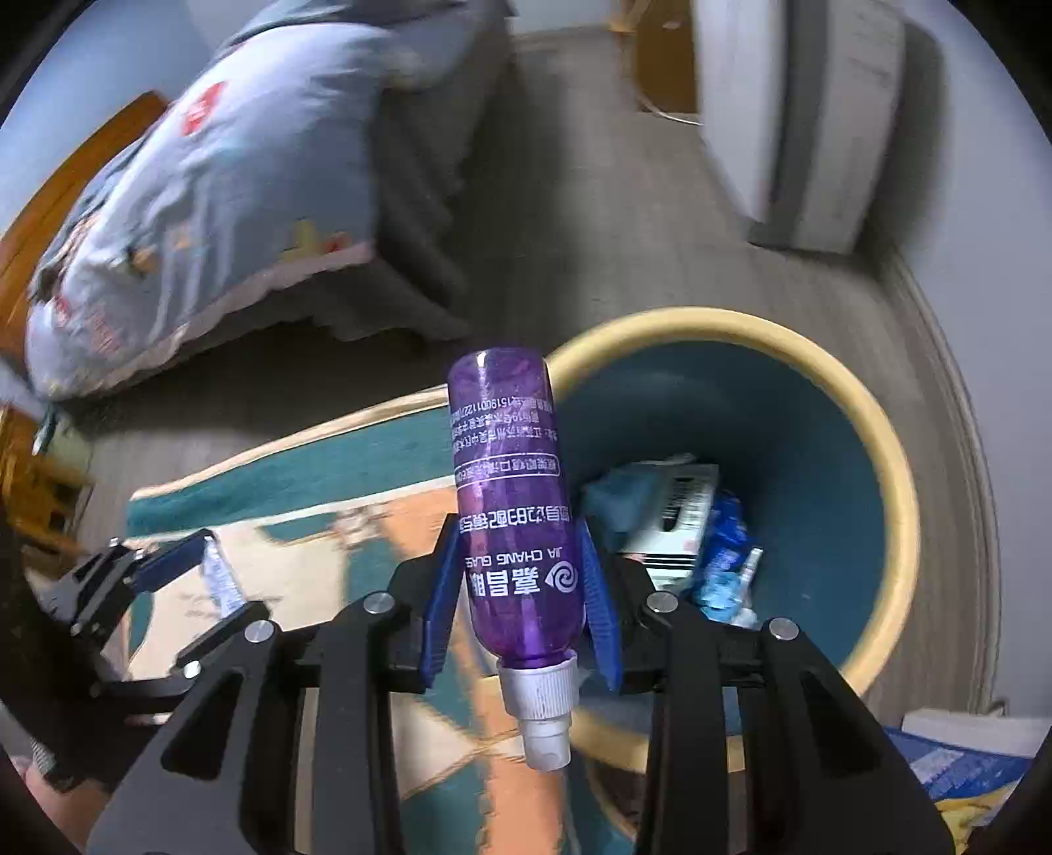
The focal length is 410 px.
For it to be horizontally centred in the picture, the round bin located at x=736, y=390 would have to travel to the left.
Vertical direction in the photo, the round bin located at x=736, y=390 to the purple bottle: down.
If the round bin located at x=736, y=390 were picked up and set down at the purple bottle, it would have traveled across the image to the left.
Pushing the round bin located at x=736, y=390 to the purple bottle moves it, in depth from the camera, closer
